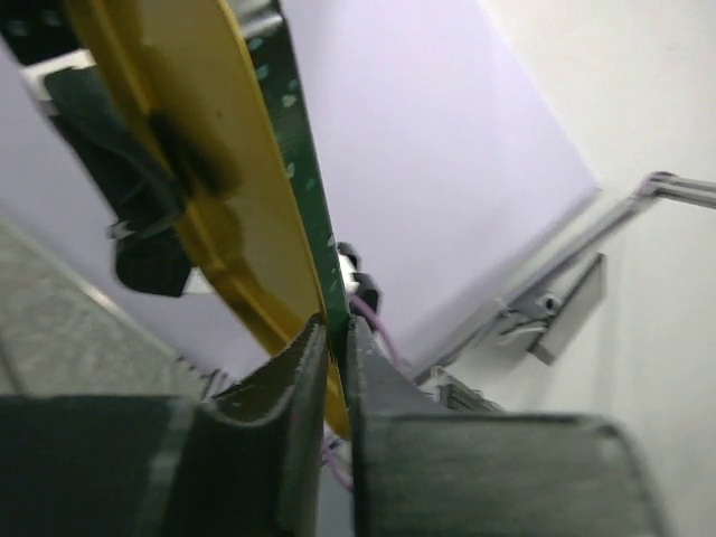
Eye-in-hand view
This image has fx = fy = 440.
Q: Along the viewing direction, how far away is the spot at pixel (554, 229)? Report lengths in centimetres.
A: 89.4 cm
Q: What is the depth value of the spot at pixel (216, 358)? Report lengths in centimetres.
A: 94.6 cm
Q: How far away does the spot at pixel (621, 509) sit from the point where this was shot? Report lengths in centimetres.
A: 2.9 cm
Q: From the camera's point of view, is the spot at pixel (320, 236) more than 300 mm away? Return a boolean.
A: false
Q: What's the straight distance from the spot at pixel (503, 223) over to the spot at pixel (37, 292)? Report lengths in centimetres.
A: 85.1 cm
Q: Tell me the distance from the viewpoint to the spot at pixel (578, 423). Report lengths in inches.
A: 1.3 in
